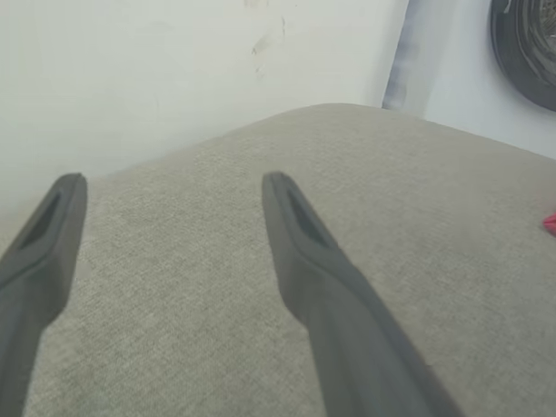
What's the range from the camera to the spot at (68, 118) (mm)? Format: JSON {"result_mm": 460}
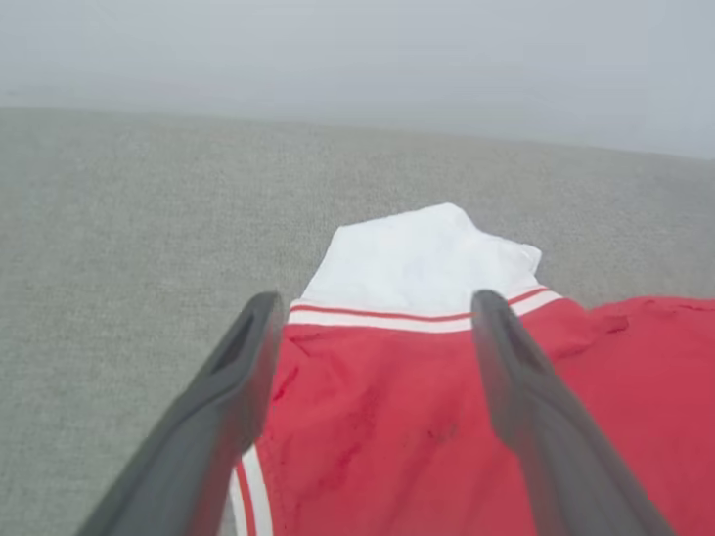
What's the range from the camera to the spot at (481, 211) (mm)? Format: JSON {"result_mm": 361}
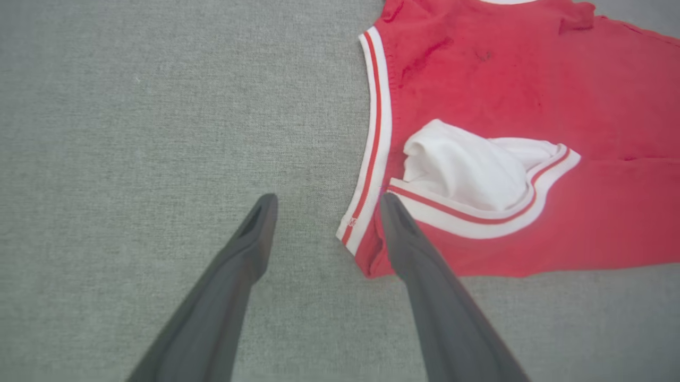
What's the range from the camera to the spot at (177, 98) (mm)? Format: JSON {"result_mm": 172}
